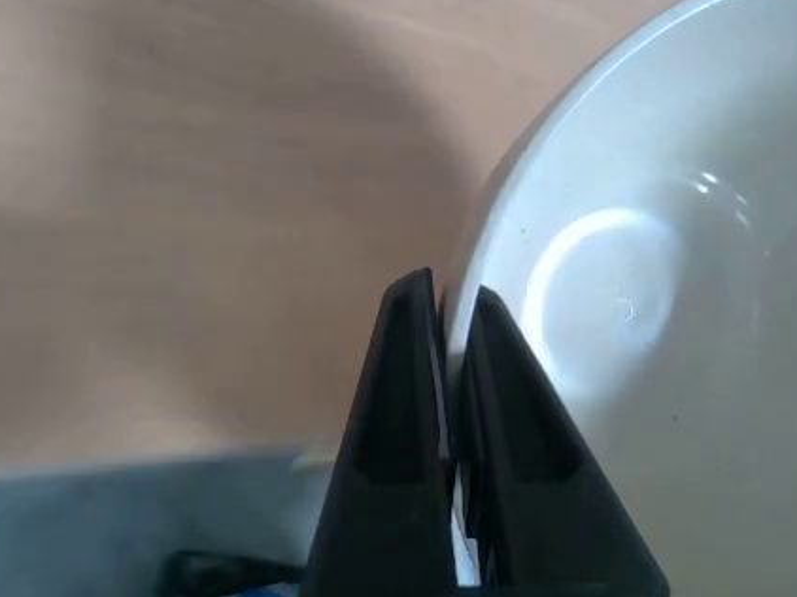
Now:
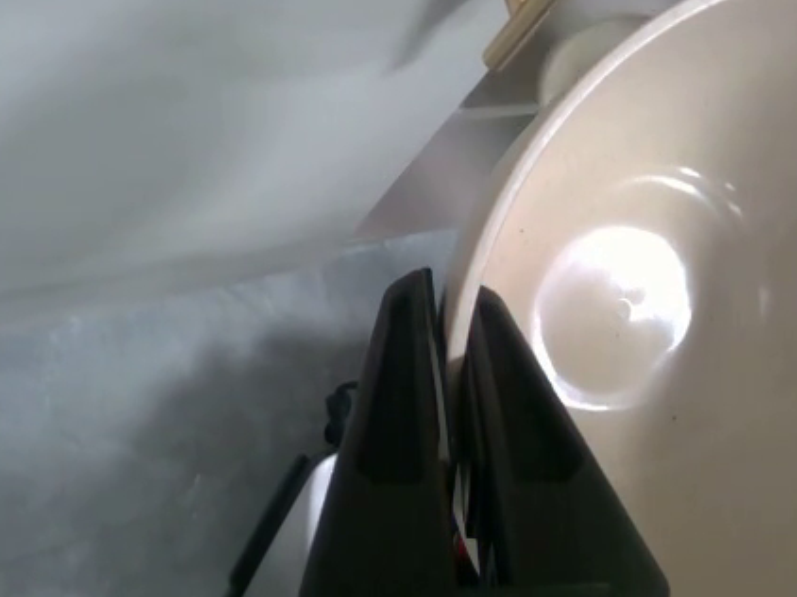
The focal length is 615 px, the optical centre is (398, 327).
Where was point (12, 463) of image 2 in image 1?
out of view
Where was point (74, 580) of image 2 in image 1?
out of view
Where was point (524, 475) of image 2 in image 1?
on the gripper
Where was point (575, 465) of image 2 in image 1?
on the gripper
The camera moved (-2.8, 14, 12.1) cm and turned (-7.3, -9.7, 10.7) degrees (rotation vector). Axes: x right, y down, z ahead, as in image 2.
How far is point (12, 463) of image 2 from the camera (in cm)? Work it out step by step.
Same point in image 1: out of view, so can't triangulate
Estimated depth: about 64.3 cm
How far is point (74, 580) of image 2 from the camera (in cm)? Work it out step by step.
Same point in image 1: out of view, so can't triangulate
Estimated depth: about 65.6 cm
